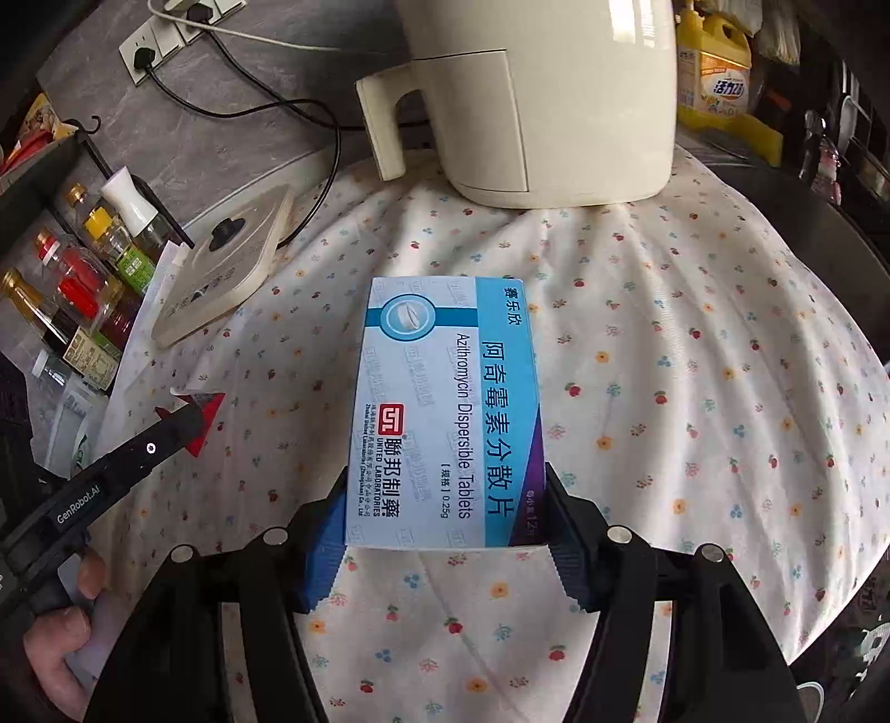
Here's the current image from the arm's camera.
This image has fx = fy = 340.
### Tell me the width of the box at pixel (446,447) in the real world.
approx. 6.3cm

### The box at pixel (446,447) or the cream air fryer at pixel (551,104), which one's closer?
the box

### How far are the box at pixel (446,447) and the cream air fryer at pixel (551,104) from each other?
approx. 20.3cm

